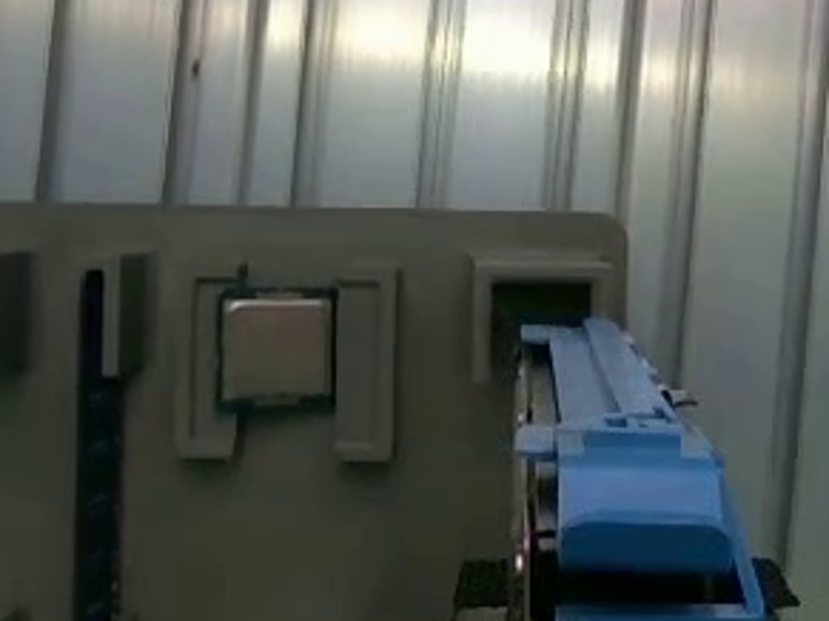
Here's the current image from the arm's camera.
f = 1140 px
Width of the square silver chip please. The square silver chip is approximately 3.3 cm in width.
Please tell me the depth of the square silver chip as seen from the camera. The scene depth at the square silver chip is 34.0 cm.
